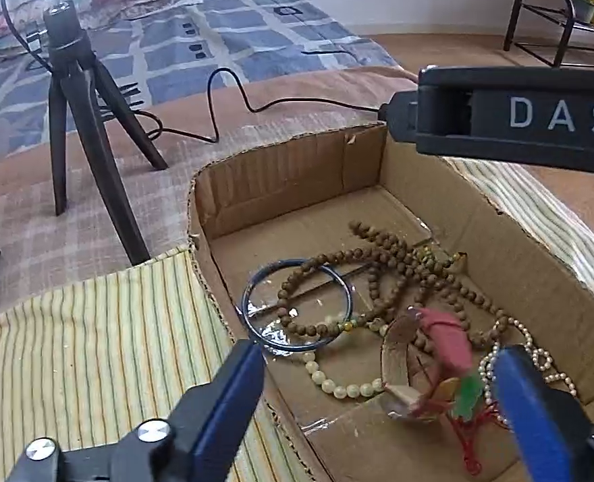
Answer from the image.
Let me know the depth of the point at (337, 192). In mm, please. 337
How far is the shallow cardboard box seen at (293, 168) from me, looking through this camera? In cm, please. 30.9
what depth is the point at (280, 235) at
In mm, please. 309
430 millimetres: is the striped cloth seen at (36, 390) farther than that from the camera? nope
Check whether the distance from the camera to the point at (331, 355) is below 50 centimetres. yep
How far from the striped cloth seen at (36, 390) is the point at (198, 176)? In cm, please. 18.6
